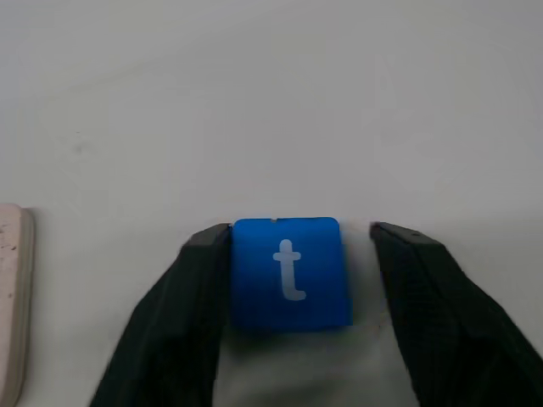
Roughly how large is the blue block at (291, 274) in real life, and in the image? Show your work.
Physical size ≈ 3.1 cm
Edges: (232, 276), (345, 274)
Apparent size = √((345 - 232)² + (276 - 274)²) = 113 px
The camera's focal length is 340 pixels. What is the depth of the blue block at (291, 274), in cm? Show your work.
Distance from the camera = focal length · physical size / apparent size = 340 · 3.1 / 113 = 9.3 cm
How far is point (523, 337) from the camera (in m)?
0.062
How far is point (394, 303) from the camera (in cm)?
8.4
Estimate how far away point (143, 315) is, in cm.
6.5
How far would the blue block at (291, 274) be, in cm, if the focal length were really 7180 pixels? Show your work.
Distance from the camera = focal length · physical size / apparent size = 7180 · 3.1 / 113 = 197.0 cm
